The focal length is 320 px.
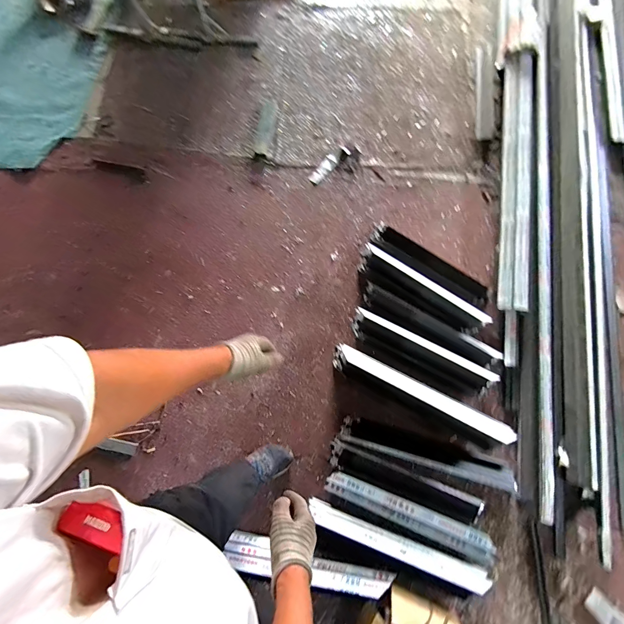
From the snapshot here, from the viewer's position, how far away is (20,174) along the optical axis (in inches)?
67.57

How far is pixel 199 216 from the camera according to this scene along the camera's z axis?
153.7 cm

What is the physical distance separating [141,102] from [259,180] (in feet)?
2.45

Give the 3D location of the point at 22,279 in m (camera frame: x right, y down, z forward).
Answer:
(-1.364, -0.151, 1.525)

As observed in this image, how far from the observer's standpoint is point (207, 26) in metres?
1.80

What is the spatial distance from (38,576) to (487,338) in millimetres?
1455

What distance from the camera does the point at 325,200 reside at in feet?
5.15

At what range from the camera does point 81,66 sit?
1.85m

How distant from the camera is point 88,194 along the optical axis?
167.3 centimetres

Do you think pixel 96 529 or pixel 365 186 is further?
pixel 365 186

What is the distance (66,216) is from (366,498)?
193.0cm

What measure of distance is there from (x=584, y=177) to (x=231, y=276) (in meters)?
1.70

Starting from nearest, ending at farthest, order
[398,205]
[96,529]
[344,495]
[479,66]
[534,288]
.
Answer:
1. [96,529]
2. [344,495]
3. [534,288]
4. [398,205]
5. [479,66]

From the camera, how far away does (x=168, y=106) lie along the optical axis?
167.7cm

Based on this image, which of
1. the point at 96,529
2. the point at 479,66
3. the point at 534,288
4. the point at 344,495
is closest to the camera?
the point at 96,529

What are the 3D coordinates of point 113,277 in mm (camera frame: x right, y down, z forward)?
(-919, -157, 1498)

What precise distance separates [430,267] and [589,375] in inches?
28.78

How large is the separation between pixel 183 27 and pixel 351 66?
0.98 m

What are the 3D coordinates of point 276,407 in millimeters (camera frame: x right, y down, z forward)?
(-147, 390, 1330)

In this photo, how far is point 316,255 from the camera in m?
1.49

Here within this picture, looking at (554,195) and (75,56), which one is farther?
(75,56)

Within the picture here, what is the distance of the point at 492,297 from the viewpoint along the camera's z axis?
138.1 cm
